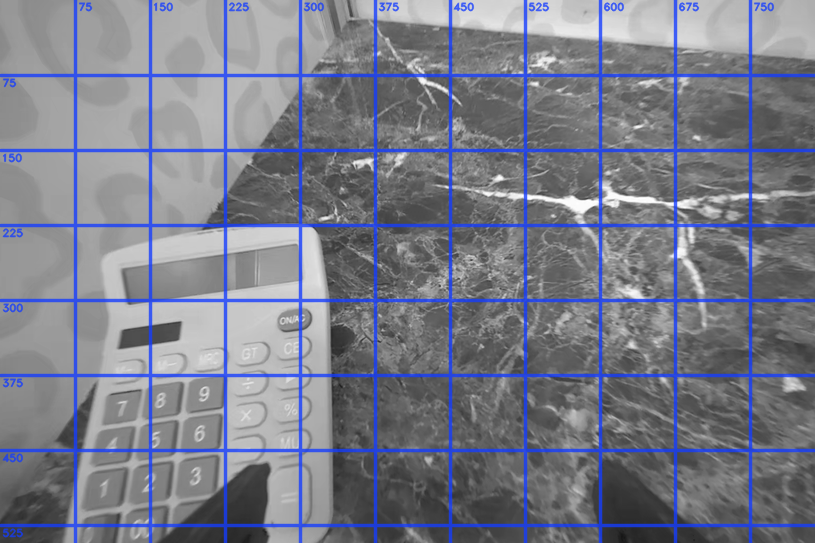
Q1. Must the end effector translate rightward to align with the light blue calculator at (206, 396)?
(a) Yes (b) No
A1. b

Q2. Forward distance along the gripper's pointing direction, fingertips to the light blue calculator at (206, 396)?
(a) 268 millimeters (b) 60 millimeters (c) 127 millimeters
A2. b

